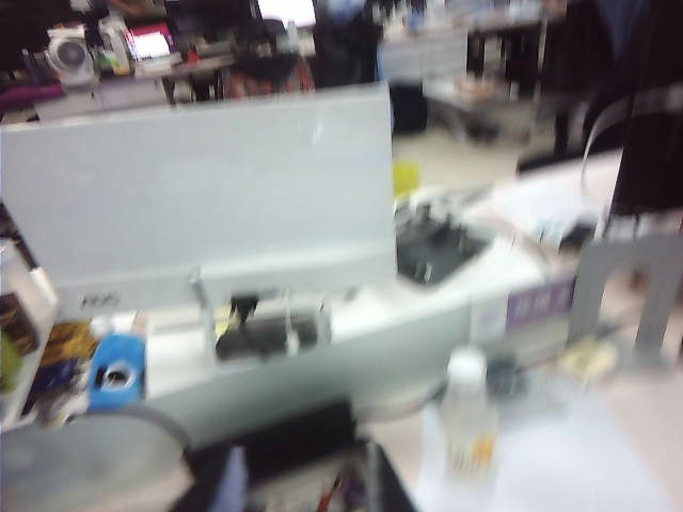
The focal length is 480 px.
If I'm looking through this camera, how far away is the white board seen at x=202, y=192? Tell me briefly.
Looks like 683 millimetres.
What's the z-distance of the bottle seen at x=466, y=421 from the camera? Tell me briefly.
561 millimetres, roughly.
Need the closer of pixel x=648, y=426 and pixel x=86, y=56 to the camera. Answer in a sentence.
That's pixel x=648, y=426.
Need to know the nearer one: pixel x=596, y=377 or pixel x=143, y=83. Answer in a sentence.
Pixel x=596, y=377 is in front.
